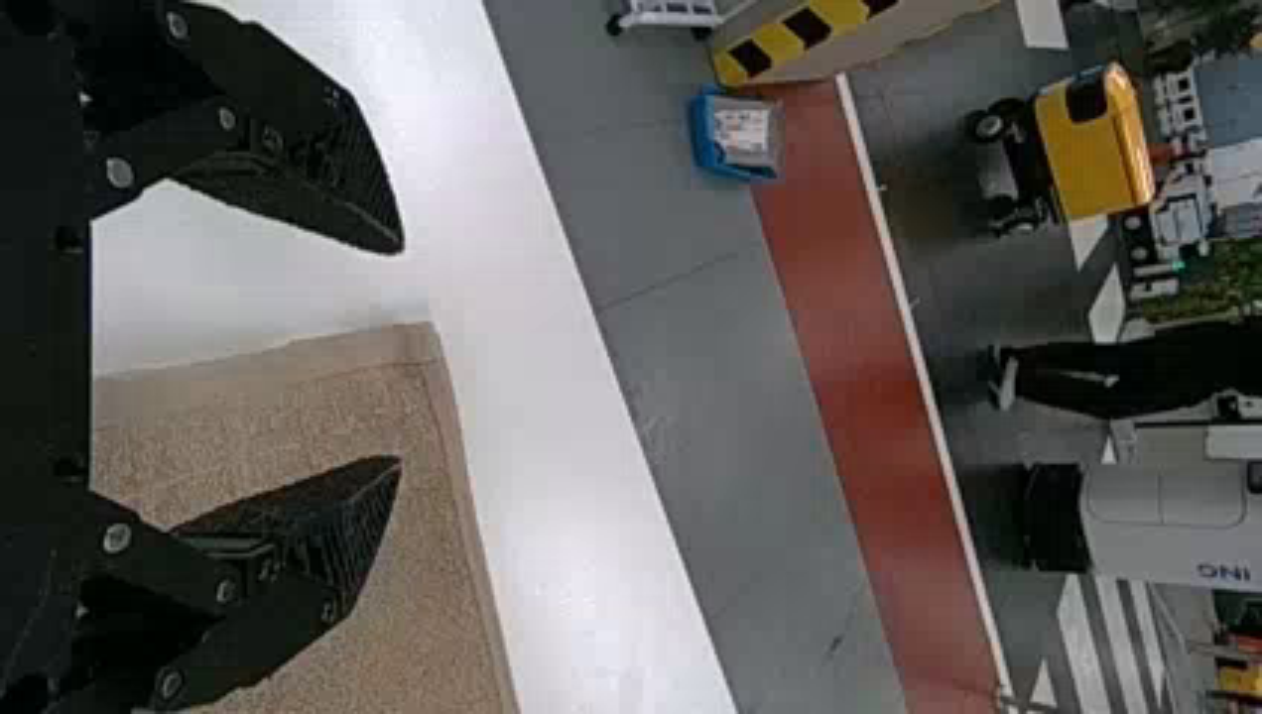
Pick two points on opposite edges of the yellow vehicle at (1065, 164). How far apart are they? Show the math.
True size ≈ 73.8 cm
Endpoints: (1045, 88), (1079, 217)
Apparent size = sqrt((1079 - 1045)^2 + (217 - 88)^2) = 133 px
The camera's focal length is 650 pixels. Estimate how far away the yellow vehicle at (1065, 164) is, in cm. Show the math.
Depth = focal length * true size / apparent size = 650 * 73.8 / 133 = 360.7 cm
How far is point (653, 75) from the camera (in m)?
1.739
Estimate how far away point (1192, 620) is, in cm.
633.7
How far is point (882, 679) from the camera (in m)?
2.180
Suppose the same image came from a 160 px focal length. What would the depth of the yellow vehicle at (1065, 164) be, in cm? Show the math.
Depth = focal length * true size / apparent size = 160 * 73.8 / 133 = 88.8 cm
